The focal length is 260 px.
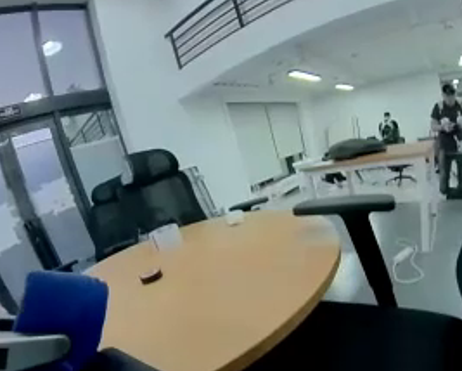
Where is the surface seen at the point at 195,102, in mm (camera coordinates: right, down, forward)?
(-723, -1632, 5377)

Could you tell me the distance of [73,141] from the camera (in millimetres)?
3996

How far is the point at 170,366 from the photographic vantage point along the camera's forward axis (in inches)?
11.29

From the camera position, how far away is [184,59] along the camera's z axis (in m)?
4.977

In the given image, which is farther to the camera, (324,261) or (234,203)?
(234,203)

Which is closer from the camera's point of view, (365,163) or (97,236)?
(365,163)

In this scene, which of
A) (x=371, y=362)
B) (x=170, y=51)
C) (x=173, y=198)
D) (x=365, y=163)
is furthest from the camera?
(x=170, y=51)

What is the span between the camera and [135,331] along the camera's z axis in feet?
1.324

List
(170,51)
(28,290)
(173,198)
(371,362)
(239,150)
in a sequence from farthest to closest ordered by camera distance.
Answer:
1. (239,150)
2. (170,51)
3. (173,198)
4. (371,362)
5. (28,290)

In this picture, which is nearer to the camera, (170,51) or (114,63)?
(114,63)

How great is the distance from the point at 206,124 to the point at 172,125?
828 millimetres

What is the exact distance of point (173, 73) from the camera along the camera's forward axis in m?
5.091

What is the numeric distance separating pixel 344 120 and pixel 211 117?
3.796 metres

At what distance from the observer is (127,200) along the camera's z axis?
126.0 centimetres

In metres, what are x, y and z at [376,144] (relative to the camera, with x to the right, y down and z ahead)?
(1.131, -0.373, 1.943)

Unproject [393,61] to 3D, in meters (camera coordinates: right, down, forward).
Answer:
(3.391, -2.928, 5.151)

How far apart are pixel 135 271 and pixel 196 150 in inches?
181.21

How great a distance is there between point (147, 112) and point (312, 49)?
2.856 meters

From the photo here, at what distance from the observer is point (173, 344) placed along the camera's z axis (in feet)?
1.104

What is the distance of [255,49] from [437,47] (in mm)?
3584

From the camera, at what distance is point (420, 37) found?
368.3 centimetres

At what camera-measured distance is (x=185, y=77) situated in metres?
4.896

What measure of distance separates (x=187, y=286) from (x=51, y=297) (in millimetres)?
353
